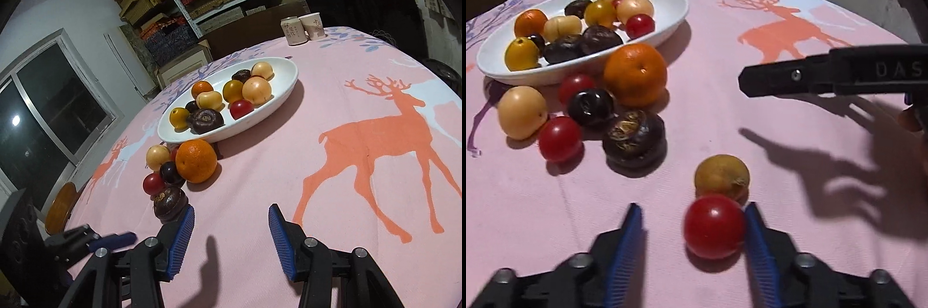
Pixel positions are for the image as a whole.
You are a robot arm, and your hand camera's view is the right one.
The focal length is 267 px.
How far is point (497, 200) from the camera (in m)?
0.141
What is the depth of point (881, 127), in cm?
17.7
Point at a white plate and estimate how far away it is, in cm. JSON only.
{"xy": [493, 63], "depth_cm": 22.4}
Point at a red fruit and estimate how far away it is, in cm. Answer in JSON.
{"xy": [714, 226], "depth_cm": 10.4}
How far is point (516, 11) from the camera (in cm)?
42.9
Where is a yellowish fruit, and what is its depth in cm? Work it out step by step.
Position in the image: (722, 178)
Endpoints: (694, 173), (749, 182)
Size in pixels = √((749 − 694)² + (182 − 173)²) = 56 px
Real size ≈ 2.8 cm
Distance = focal length × real size / size in pixels = 267 × 2.8 / 56 = 13.3 cm
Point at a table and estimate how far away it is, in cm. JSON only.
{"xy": [804, 3], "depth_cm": 35.9}
